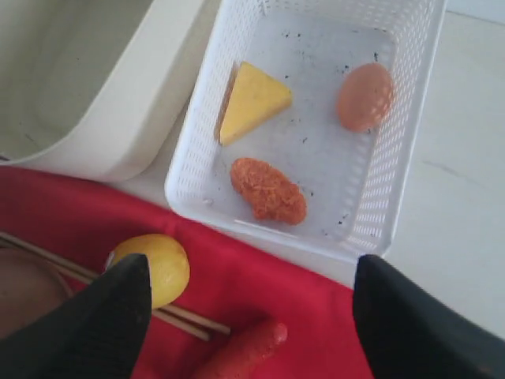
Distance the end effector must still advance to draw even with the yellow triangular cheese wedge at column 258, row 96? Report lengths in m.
Estimated 0.212 m.
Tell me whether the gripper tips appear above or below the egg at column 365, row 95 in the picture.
In the picture, the gripper tips are below the egg at column 365, row 95.
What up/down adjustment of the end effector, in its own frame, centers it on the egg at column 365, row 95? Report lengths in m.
The gripper should go 0.026 m up.
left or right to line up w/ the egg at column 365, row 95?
Easy: right.
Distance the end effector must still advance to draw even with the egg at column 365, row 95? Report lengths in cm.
It's 20.1 cm.
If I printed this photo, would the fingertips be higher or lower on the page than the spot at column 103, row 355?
The fingertips are higher in the photo.
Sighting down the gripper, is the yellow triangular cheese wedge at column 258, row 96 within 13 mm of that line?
No.
